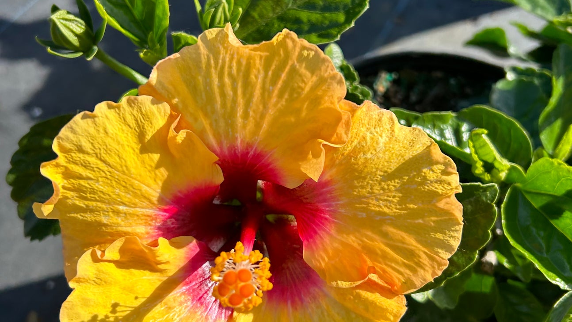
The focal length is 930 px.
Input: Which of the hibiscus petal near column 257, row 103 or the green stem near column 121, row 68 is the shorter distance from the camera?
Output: The hibiscus petal
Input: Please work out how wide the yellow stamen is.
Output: Approximately 23 mm
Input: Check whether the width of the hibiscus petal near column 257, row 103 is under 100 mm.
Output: Yes
